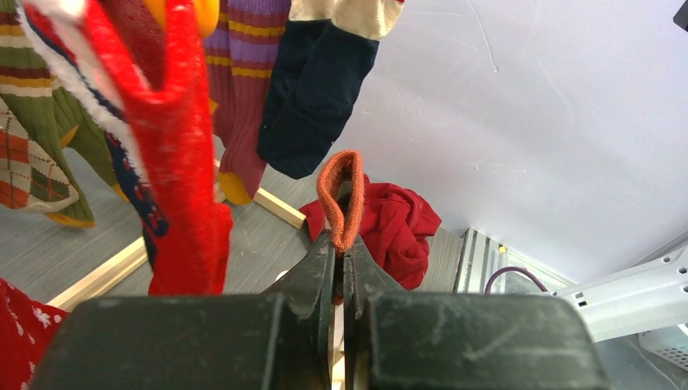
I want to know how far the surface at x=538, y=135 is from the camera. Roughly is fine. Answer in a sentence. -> The depth of the surface at x=538, y=135 is 597 millimeters.
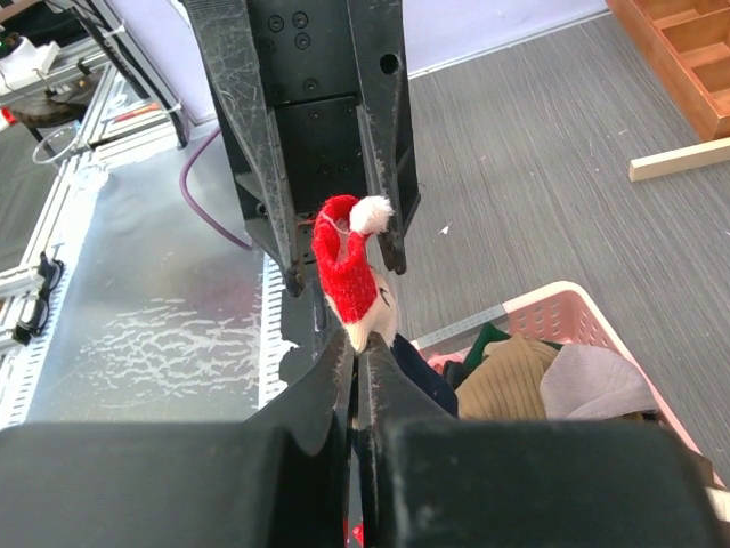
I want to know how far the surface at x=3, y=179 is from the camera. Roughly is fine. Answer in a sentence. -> The depth of the surface at x=3, y=179 is 2779 millimeters.
